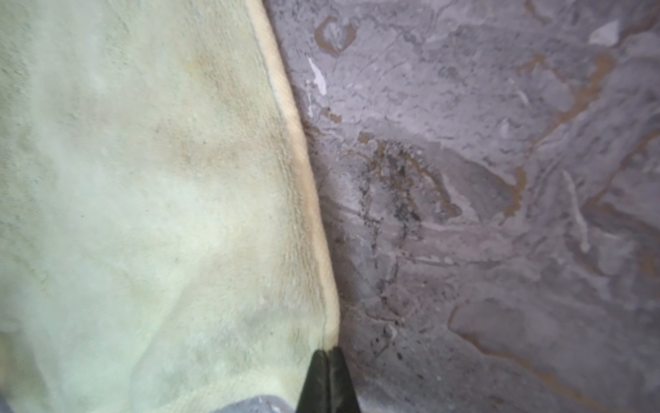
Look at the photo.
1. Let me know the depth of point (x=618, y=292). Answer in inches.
3 in
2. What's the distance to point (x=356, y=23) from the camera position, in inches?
4 in
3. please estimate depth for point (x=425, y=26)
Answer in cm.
8 cm
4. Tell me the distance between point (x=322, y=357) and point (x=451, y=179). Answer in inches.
3 in
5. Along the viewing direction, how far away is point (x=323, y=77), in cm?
9 cm
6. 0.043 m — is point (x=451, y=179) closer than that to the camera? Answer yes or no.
no
